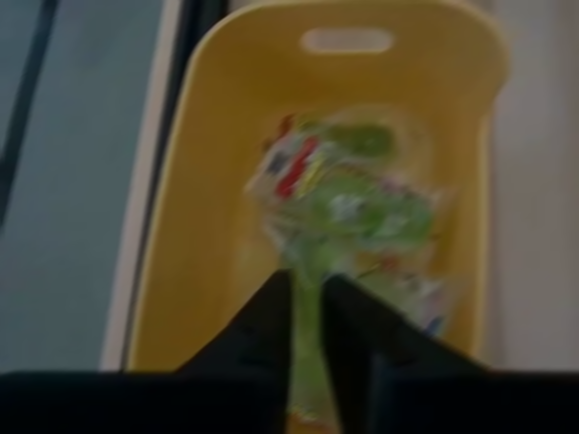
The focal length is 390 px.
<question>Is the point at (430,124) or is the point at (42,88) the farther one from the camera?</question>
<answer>point at (42,88)</answer>
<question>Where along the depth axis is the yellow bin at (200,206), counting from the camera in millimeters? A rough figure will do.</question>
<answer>145</answer>
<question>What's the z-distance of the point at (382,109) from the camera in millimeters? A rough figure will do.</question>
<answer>169</answer>
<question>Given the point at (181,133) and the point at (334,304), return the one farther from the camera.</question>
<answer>point at (181,133)</answer>
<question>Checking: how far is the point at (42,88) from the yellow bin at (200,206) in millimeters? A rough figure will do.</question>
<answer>1242</answer>
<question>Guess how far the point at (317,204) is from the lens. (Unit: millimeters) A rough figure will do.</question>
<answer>140</answer>
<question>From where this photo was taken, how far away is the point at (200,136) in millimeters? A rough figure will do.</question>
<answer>141</answer>
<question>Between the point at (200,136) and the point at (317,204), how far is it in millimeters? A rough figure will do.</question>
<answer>49</answer>
